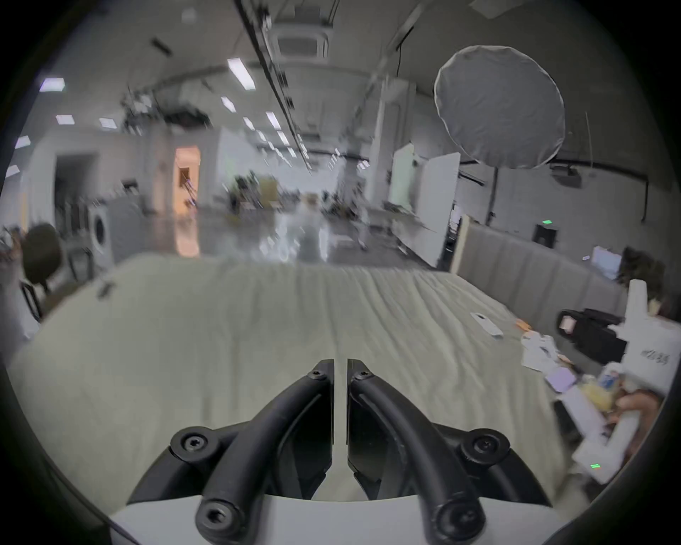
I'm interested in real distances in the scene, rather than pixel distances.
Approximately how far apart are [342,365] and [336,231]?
451.9 centimetres

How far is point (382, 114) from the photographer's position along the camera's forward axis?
477.9 cm

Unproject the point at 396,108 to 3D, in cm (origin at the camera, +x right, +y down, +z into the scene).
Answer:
(168.6, -503.0, 468.6)

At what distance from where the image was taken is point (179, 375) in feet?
0.953

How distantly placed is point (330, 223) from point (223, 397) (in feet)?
18.428

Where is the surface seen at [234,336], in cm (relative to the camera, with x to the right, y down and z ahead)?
(-26.5, 15.8, 44.3)

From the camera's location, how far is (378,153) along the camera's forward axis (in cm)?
520.0

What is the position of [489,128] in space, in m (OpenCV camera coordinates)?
(0.892, -0.870, 0.783)

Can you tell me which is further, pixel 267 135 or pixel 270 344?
pixel 267 135

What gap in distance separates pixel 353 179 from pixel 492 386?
758.6 centimetres

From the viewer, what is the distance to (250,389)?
317 mm

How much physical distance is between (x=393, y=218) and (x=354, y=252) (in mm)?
939

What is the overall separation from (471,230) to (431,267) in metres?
2.025

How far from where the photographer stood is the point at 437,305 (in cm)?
74.9

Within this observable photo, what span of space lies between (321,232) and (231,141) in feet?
17.224

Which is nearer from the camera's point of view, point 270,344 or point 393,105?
point 270,344

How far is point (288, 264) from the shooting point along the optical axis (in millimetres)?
962

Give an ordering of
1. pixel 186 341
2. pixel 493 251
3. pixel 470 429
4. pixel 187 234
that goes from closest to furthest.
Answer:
pixel 470 429 → pixel 186 341 → pixel 493 251 → pixel 187 234

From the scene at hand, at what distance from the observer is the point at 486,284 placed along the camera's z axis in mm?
906

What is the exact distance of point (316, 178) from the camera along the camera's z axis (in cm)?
681.8

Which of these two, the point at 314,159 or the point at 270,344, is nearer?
the point at 270,344

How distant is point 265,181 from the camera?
237.20 inches

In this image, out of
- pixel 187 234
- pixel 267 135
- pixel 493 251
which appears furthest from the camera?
pixel 267 135
